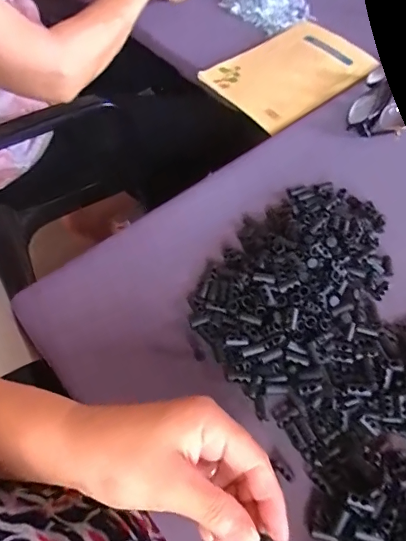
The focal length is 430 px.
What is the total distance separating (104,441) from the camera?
9.45 inches

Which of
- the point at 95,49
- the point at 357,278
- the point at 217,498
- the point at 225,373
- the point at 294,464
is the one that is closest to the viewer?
the point at 217,498

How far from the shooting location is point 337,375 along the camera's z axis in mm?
339

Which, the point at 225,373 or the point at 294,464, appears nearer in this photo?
the point at 294,464

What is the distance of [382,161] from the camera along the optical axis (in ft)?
1.563

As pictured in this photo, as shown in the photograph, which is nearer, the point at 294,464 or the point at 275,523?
the point at 275,523

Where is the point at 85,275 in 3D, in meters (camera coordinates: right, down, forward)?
(-0.105, 0.004, 0.383)

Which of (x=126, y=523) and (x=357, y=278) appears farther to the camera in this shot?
(x=357, y=278)

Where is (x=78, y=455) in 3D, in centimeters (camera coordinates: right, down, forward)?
(-6.8, 10.2, 23.5)

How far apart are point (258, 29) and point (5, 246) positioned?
566 millimetres

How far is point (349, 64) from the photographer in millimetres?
588

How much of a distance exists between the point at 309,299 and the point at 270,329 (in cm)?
4.3

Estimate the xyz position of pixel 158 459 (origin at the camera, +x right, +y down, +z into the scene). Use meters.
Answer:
(-0.024, 0.104, 0.235)

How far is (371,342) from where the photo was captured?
1.162ft

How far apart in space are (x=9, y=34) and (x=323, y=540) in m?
0.540

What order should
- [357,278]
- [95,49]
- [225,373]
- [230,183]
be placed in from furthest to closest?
1. [95,49]
2. [230,183]
3. [357,278]
4. [225,373]

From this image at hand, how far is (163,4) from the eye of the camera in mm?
679

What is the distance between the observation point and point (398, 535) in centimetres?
27.8

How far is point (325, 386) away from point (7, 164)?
56.3cm

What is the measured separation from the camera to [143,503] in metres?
0.233

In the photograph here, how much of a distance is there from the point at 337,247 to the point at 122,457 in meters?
0.255

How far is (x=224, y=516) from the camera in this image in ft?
0.768

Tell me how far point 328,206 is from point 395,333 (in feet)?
0.448
